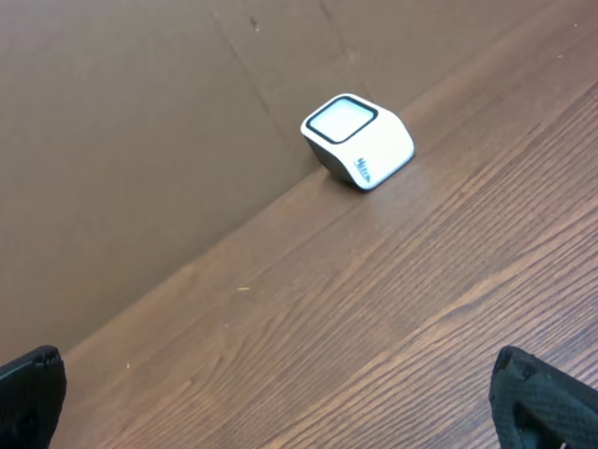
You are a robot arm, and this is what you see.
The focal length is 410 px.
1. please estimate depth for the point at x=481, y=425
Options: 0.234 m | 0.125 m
0.234 m
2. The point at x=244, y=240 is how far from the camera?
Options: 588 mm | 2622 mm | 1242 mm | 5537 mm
588 mm
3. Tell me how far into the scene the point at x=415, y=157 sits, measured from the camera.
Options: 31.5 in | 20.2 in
20.2 in
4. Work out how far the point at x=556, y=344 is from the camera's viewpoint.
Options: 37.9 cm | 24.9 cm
24.9 cm
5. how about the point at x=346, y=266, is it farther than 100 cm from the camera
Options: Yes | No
No
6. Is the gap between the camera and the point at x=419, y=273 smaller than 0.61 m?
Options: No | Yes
Yes
